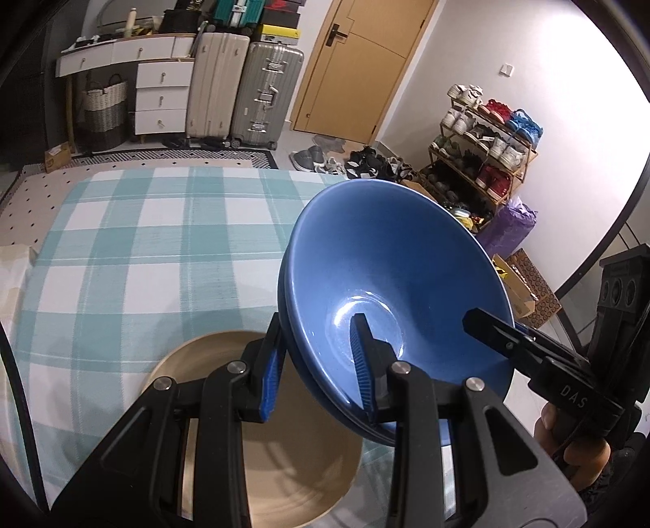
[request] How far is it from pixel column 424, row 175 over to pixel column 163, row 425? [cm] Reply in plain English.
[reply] Close to 210.3 cm.
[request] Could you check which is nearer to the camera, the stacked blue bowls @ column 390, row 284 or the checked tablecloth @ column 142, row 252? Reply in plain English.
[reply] Pretty sure it's the stacked blue bowls.
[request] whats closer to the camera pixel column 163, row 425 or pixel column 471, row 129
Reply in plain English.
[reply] Looks like pixel column 163, row 425.
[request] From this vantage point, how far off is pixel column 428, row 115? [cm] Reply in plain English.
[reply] Around 199.6 cm.
